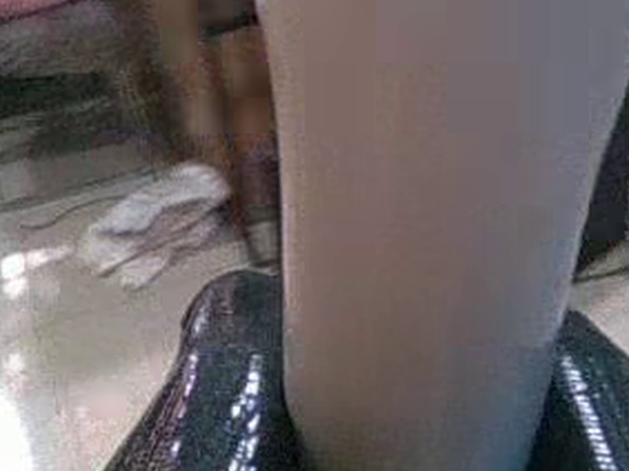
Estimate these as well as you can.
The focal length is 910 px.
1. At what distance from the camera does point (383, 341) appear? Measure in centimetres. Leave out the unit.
6.1
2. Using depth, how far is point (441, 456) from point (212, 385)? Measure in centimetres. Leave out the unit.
1.7
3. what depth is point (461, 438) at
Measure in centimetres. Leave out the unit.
6.5
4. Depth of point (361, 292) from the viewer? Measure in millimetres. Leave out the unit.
61
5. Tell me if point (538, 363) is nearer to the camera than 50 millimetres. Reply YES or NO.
NO.
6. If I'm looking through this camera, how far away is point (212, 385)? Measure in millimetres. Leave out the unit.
65
